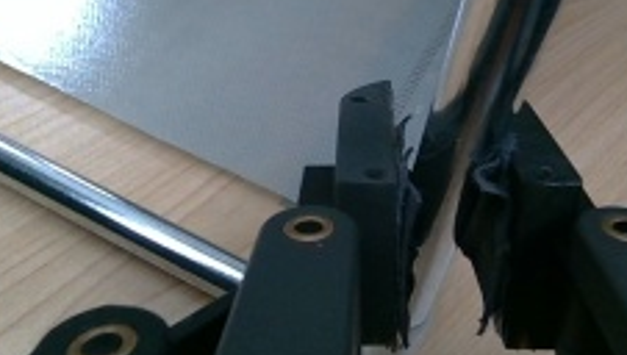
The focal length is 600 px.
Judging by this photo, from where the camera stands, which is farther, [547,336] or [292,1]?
[292,1]

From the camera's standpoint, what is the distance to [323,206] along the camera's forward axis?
3.10 inches

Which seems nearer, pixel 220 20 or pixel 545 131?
pixel 545 131

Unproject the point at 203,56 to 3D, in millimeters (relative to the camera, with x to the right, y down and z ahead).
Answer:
(-33, -37, 183)

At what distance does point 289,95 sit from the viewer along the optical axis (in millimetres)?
176

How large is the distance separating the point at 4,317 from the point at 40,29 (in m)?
0.092

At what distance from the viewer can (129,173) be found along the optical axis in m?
0.155

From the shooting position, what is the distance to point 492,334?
13.4 cm

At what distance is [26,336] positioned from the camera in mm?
130

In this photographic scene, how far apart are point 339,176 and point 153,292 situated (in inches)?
2.50

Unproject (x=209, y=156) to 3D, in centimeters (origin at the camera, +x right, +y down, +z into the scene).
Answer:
(-2.7, -0.6, 16.0)

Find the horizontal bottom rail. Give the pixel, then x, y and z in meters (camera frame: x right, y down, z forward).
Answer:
(18, 162), at (-0.070, -0.004, 0.151)

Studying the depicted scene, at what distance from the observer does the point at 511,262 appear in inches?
3.11

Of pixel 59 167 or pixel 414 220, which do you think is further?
pixel 59 167

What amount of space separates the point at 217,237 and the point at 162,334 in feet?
0.269

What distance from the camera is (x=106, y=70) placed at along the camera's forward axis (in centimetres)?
17.7

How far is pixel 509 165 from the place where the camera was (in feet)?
0.268
